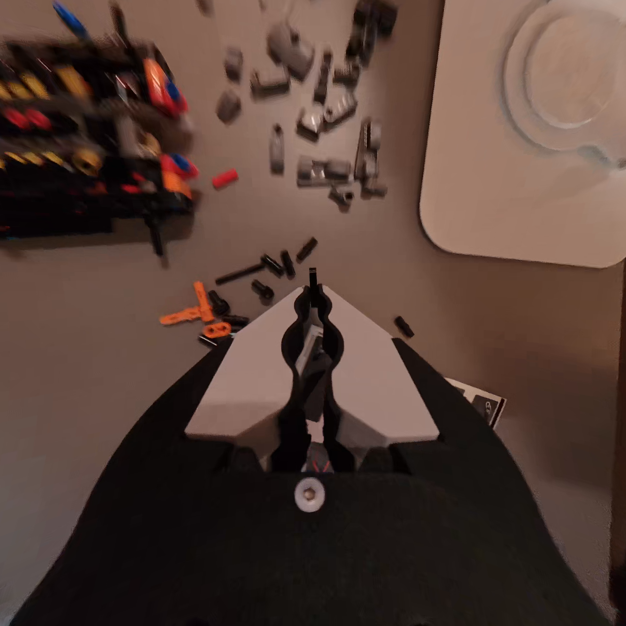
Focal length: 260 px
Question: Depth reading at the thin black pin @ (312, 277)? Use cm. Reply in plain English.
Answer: In this image, the depth of the thin black pin @ (312, 277) is roughly 14.8 centimeters.

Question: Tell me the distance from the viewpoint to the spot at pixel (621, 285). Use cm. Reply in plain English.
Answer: By my estimate, the spot at pixel (621, 285) is 19.8 centimeters from the camera.

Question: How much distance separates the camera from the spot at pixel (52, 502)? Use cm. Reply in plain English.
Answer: The distance between the lens and the spot at pixel (52, 502) is 17.1 centimeters.

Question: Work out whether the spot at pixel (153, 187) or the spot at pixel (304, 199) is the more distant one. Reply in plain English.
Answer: Between the spot at pixel (153, 187) and the spot at pixel (304, 199), the greater distance from the camera belongs to the spot at pixel (304, 199).

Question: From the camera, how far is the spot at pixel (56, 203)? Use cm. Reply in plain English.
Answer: The estimated depth of the spot at pixel (56, 203) from the camera is 13.2 centimeters.

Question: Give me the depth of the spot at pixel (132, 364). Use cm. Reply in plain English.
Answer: The picture puts the spot at pixel (132, 364) at a depth of 16.7 centimeters.

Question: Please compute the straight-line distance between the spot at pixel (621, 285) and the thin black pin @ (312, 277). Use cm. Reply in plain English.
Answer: The segment joining the spot at pixel (621, 285) and the thin black pin @ (312, 277) has a length of 23.9 centimeters.

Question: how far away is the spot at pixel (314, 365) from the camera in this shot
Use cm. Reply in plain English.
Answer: Measured from the camera, the spot at pixel (314, 365) is 17.5 centimeters away.

